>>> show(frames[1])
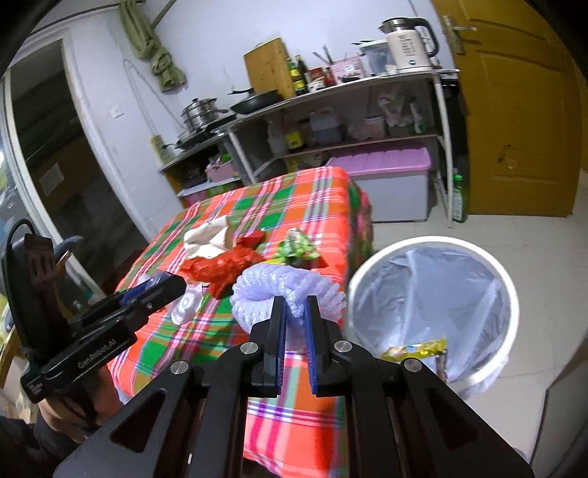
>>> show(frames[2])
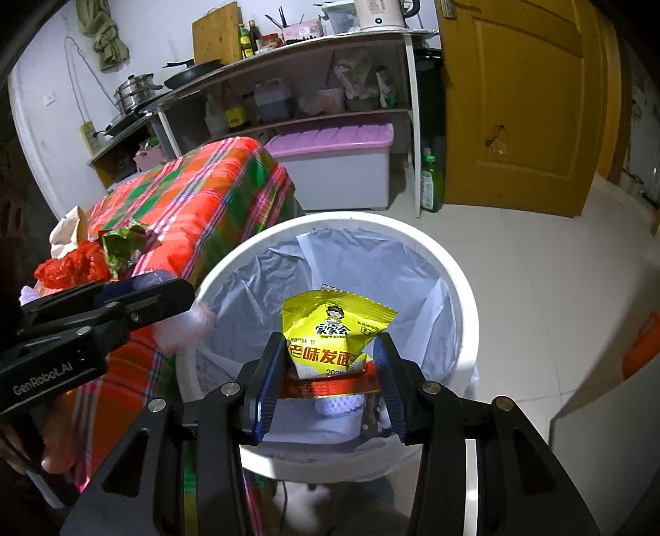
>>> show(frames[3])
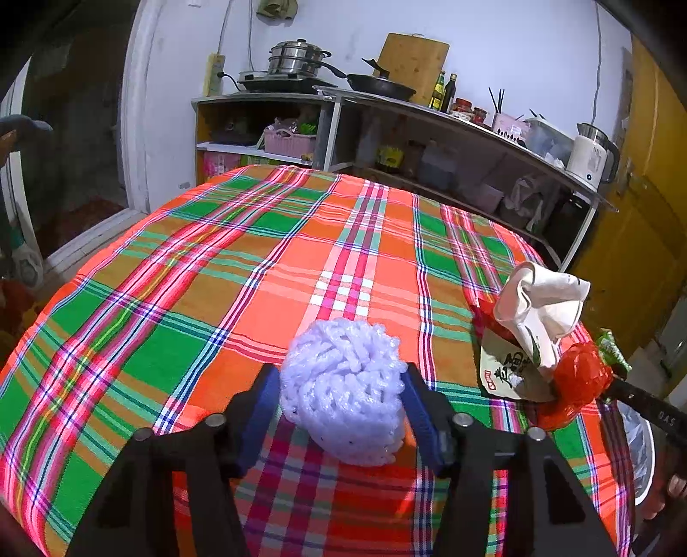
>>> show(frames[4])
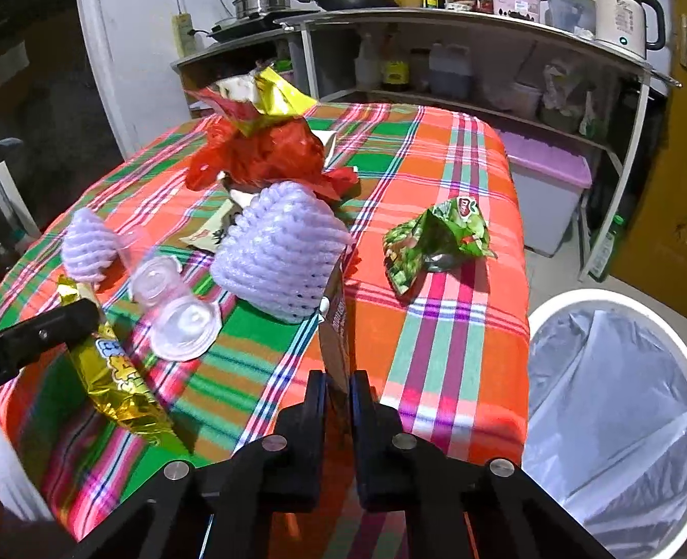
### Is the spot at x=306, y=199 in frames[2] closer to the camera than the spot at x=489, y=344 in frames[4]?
No

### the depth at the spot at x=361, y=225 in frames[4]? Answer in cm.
Approximately 21.9 centimetres

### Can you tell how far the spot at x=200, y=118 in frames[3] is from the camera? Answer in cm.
Approximately 91.5 centimetres

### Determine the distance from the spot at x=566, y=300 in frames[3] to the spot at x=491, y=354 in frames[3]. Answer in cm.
Approximately 7.8 centimetres

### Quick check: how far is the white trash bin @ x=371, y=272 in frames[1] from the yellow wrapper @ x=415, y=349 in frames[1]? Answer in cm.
Approximately 18.0 centimetres

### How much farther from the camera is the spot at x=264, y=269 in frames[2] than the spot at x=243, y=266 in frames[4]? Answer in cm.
13.6 centimetres

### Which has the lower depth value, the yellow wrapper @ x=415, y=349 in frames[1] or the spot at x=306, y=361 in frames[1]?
The spot at x=306, y=361 in frames[1]

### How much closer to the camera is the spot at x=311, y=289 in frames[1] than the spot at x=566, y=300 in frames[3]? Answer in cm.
2.3 centimetres

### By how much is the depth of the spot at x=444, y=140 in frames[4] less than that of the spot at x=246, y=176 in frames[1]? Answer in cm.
86.5 centimetres

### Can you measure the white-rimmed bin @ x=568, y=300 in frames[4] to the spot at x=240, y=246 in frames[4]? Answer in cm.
Approximately 24.8 centimetres

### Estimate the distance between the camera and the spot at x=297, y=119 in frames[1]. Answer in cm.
Approximately 119.3 centimetres

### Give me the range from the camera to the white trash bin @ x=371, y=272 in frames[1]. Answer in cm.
Approximately 32.4 centimetres

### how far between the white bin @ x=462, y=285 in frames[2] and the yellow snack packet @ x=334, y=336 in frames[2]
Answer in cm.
Approximately 11.9 centimetres

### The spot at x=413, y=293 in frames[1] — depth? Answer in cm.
Approximately 35.1 centimetres

